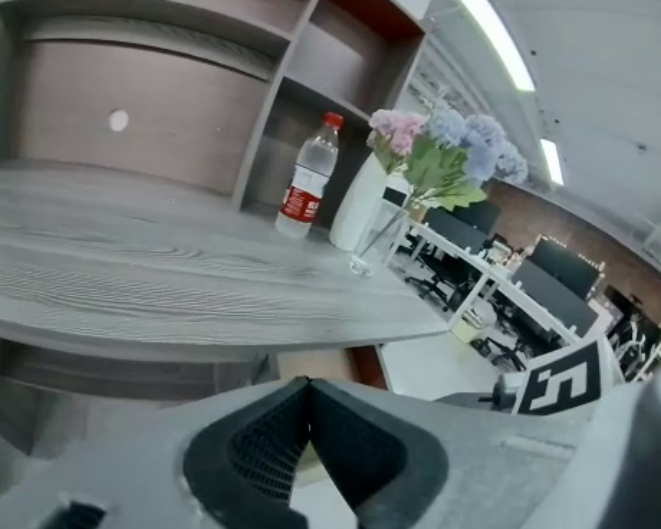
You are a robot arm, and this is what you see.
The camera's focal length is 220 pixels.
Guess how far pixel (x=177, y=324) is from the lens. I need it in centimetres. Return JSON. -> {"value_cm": 13.4}
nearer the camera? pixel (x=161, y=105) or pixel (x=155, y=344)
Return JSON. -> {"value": "pixel (x=155, y=344)"}
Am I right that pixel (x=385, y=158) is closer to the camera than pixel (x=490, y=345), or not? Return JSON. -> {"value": true}
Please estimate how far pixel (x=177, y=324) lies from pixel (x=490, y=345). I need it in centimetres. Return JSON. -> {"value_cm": 313.1}
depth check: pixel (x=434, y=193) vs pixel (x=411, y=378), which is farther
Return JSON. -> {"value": "pixel (x=411, y=378)"}
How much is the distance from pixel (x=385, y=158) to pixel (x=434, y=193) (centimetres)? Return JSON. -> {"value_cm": 13.8}
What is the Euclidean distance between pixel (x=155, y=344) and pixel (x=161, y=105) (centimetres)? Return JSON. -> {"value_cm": 49.8}
